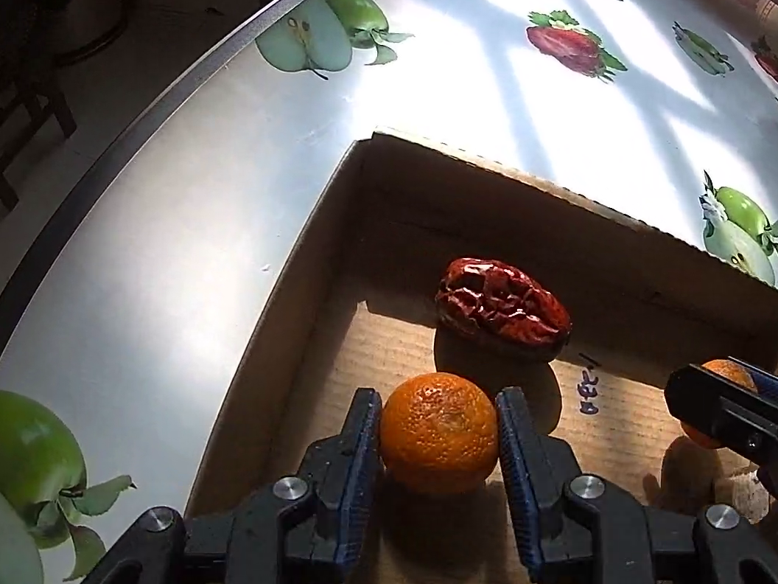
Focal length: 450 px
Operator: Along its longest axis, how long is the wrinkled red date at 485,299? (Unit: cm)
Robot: 4.3
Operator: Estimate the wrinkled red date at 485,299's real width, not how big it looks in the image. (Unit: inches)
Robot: 1.0
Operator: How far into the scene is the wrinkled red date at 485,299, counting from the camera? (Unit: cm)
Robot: 13.7
